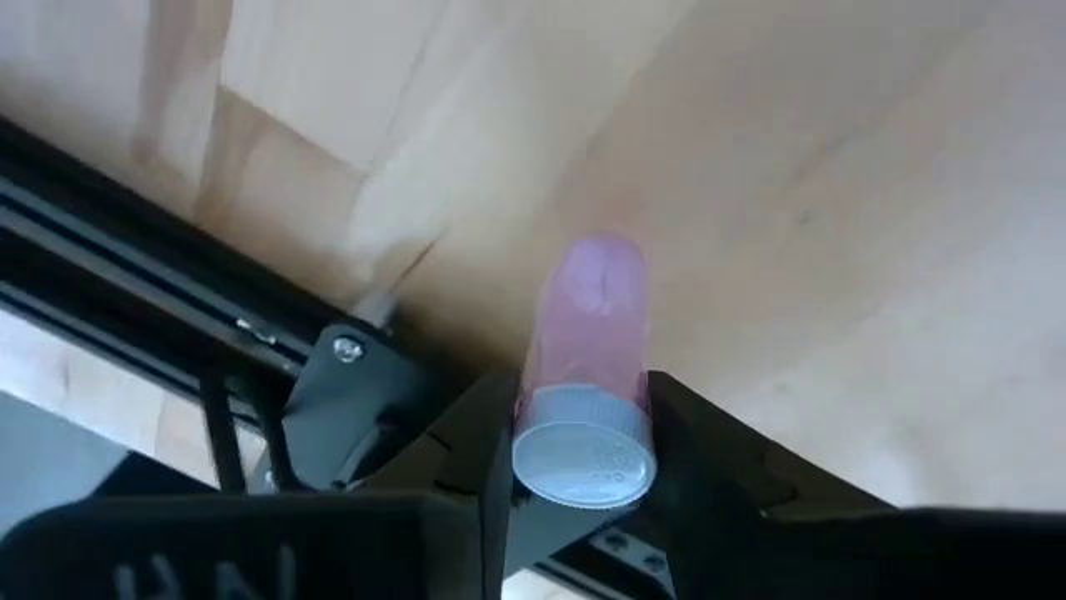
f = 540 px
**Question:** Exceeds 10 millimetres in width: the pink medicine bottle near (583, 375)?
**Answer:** yes

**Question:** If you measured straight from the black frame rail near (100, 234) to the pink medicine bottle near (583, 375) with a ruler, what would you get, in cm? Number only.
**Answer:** 17.5

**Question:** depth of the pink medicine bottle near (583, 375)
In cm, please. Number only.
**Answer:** 9.7

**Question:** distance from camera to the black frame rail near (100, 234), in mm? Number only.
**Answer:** 175

